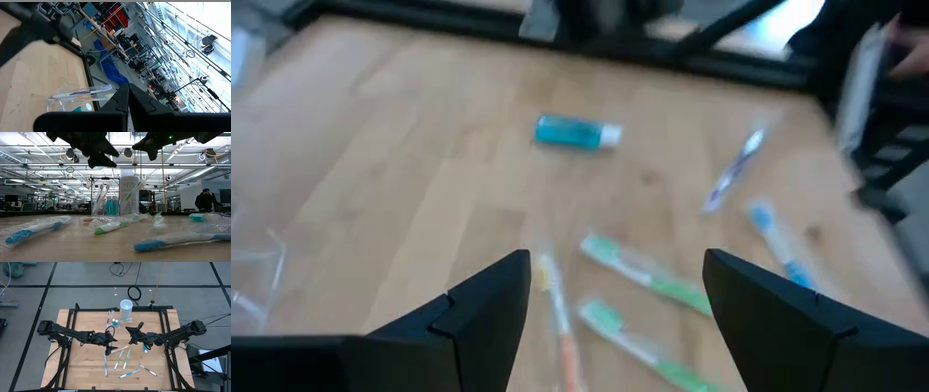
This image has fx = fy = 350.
move needed by the fingertips to reach the wrapped toothbrushes at pixel 557,316, gripper frame
A rough figure will do. -> 3 centimetres left; 12 centimetres down; 12 centimetres forward
